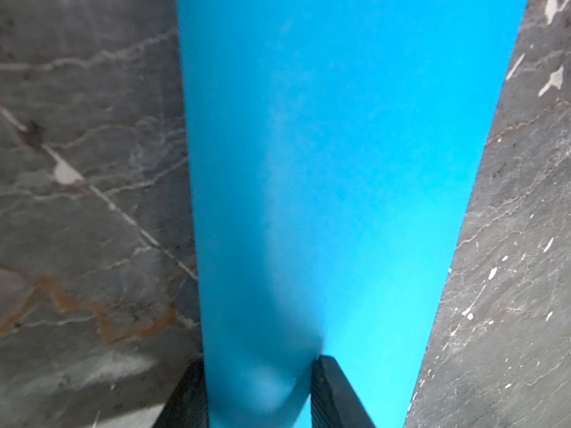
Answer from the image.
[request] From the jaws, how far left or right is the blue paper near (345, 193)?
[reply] 0.8 inches right
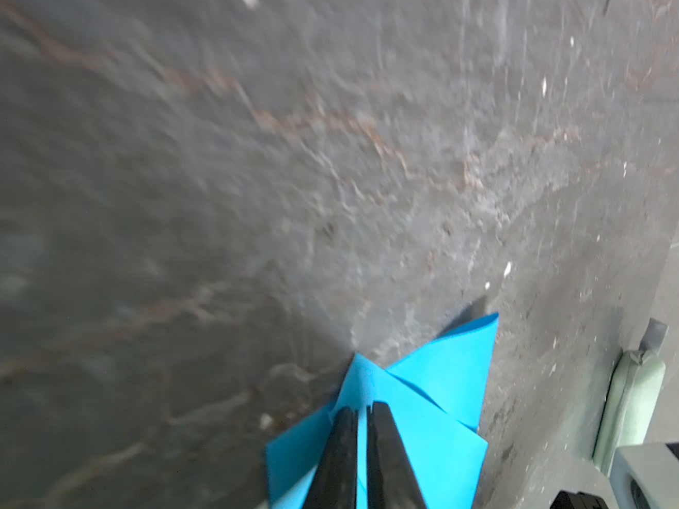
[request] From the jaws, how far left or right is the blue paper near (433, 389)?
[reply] 1.0 inches right
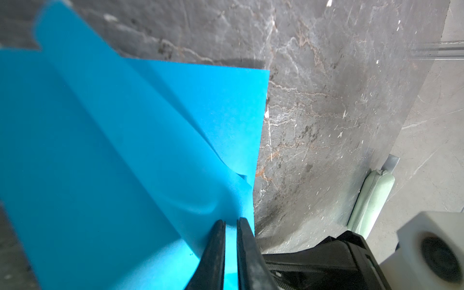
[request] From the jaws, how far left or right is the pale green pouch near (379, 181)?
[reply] 13.4 inches right
